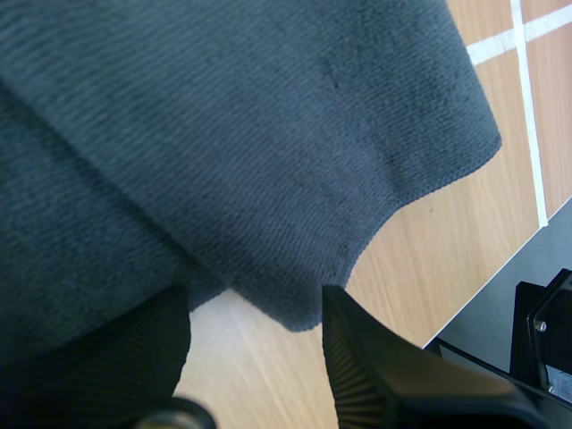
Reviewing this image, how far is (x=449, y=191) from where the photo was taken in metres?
0.203

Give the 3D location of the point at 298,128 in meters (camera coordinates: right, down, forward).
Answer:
(0.002, -0.030, 0.124)

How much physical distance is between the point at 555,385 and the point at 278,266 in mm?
314

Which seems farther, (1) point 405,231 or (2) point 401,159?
(1) point 405,231

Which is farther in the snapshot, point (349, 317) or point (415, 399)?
point (349, 317)

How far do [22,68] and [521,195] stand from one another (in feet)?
0.941

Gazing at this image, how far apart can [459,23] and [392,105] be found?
9.6 centimetres

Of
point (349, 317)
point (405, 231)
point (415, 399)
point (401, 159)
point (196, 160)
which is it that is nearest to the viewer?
point (415, 399)

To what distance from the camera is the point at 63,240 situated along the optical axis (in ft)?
0.267

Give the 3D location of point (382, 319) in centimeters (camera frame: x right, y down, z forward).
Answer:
(4.8, 5.6, 18.2)

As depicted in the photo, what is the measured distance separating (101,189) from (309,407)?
13.6 centimetres

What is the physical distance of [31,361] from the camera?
5.9 centimetres

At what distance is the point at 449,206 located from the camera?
0.204 metres

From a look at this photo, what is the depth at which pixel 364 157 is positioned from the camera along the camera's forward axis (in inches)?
5.73

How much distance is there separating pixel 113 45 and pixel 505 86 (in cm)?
23.3

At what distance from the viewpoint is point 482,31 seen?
206 mm

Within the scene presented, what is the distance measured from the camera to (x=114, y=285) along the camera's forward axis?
8.9 centimetres

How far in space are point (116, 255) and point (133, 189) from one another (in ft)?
0.058

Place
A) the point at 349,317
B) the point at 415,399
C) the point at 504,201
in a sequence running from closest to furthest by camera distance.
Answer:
the point at 415,399 < the point at 349,317 < the point at 504,201

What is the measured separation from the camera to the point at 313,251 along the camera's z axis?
5.39 inches

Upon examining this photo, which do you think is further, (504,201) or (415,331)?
(504,201)

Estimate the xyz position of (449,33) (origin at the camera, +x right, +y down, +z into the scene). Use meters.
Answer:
(0.059, -0.067, 0.129)

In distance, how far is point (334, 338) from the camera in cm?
8.5
